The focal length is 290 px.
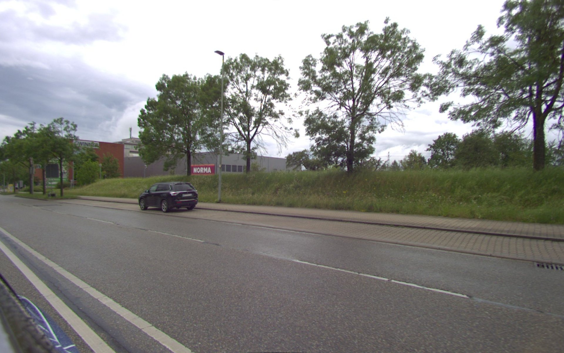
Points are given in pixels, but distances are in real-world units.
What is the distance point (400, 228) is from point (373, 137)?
955cm

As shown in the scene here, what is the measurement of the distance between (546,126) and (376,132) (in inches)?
323

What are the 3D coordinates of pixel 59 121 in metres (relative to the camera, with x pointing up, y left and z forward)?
(6.14, 25.39, 34.10)

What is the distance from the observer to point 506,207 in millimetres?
10702

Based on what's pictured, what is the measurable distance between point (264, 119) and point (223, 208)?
29.9 ft

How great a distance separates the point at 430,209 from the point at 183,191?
12.3 meters

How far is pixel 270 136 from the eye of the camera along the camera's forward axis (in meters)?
28.0

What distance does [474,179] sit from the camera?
14.5 m

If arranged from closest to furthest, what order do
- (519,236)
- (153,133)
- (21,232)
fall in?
(519,236)
(21,232)
(153,133)

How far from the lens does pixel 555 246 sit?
709 cm

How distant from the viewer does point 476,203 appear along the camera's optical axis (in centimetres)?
1265

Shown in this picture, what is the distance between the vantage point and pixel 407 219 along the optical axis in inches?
443

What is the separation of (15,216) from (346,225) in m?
15.7

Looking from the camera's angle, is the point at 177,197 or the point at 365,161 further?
the point at 365,161

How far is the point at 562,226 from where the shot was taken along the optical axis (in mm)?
9102

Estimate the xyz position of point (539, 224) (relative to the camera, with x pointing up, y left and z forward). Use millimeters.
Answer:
(-1568, -8686, 9727)

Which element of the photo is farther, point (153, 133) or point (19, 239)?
point (153, 133)

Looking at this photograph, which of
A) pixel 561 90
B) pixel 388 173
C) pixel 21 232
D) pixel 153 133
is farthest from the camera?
pixel 153 133

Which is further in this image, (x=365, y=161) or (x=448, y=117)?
(x=365, y=161)

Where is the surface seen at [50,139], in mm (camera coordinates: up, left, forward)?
(3834, 24754, 31938)

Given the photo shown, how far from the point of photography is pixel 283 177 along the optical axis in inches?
875

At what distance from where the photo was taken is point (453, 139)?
7488 centimetres

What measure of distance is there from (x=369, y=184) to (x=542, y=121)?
8.47 meters
